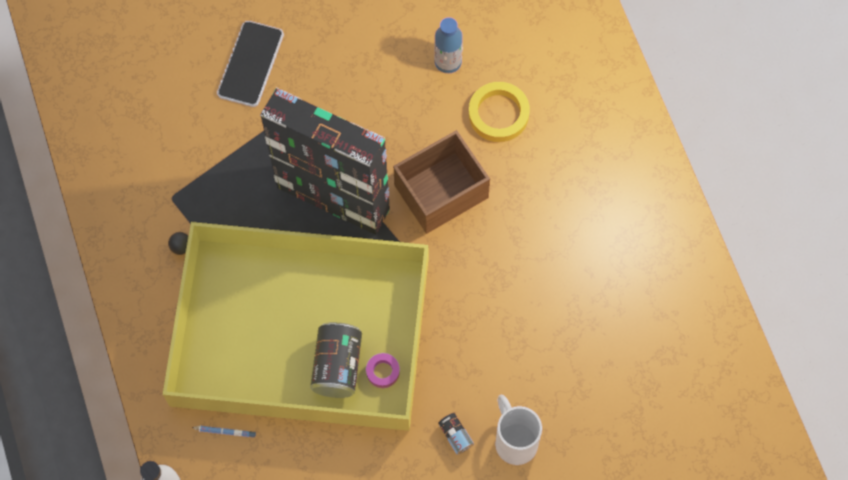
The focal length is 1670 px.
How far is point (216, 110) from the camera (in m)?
2.961
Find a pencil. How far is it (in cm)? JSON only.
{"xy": [225, 431], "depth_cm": 274.7}
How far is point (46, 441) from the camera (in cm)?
277.2
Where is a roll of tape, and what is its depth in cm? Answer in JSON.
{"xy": [380, 360], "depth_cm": 277.6}
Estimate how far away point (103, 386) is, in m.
3.500
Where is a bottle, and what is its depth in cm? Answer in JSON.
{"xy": [448, 46], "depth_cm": 289.0}
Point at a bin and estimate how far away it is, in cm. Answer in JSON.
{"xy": [441, 181], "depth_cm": 290.7}
